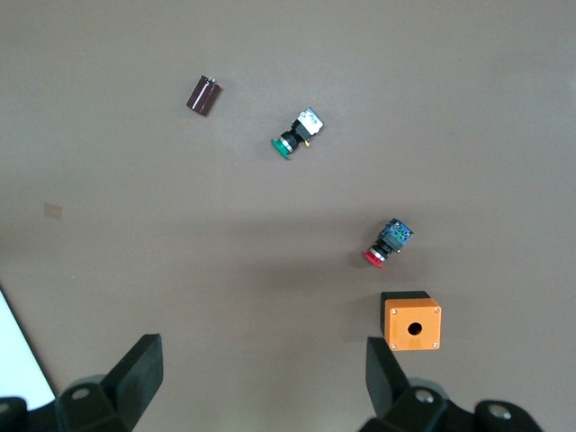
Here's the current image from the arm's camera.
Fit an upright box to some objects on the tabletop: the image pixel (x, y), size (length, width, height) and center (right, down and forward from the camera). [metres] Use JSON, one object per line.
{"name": "dark brown cylinder", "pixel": [206, 91], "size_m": [0.052, 0.031, 0.024], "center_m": [-0.125, -0.180, 0.525]}

